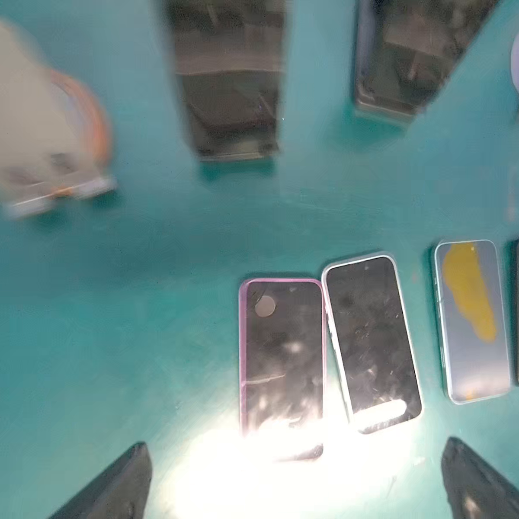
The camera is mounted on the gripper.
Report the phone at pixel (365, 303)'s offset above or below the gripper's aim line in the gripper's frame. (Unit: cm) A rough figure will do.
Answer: down: 5 cm
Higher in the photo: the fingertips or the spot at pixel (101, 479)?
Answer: the fingertips
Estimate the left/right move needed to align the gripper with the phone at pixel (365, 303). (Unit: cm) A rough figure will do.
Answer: right: 6 cm
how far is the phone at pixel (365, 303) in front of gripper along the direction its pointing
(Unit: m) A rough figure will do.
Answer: 0.16 m
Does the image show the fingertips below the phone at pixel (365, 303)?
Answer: yes
